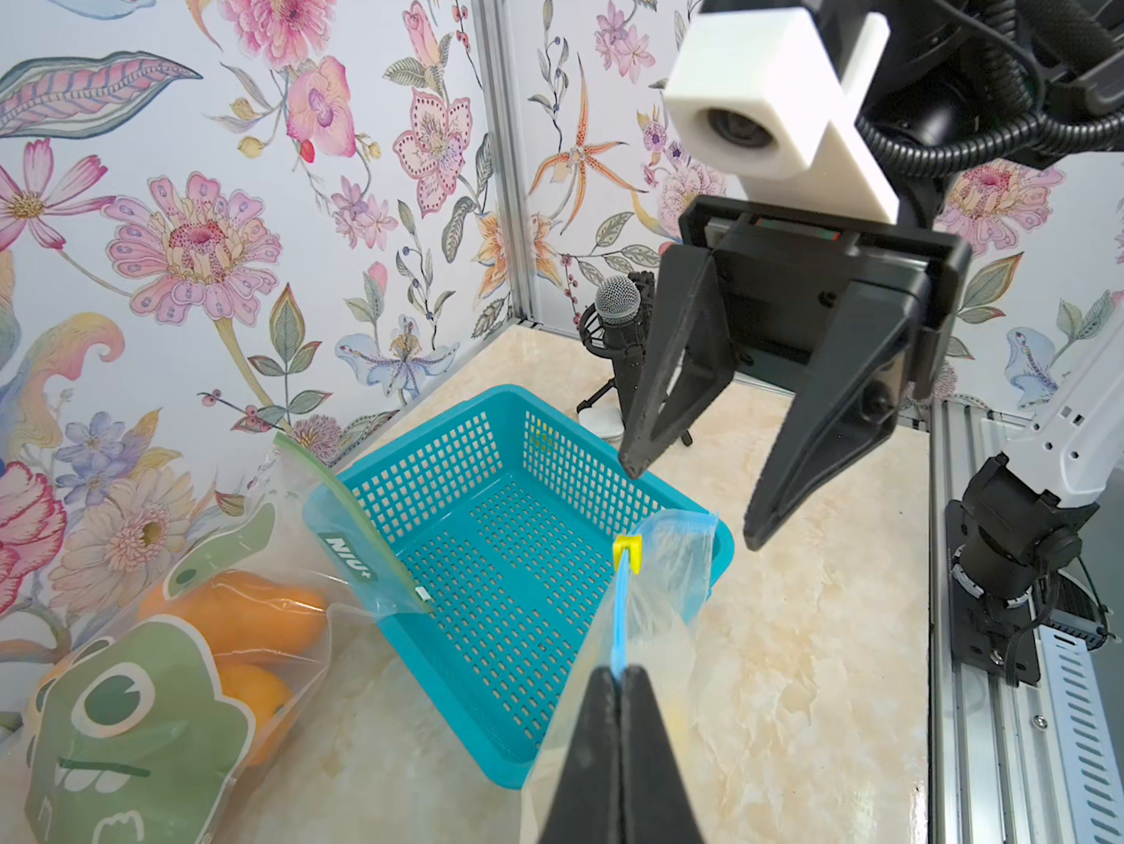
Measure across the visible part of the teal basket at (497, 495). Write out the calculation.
Real size ≈ 28.0 cm
Edges: (408, 665), (572, 420)
Size in pixels = sqrt((572 - 408)^2 + (665 - 420)^2) = 295 px
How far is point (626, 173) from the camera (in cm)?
81.6
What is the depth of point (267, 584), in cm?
42.3
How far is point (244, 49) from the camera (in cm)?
50.8
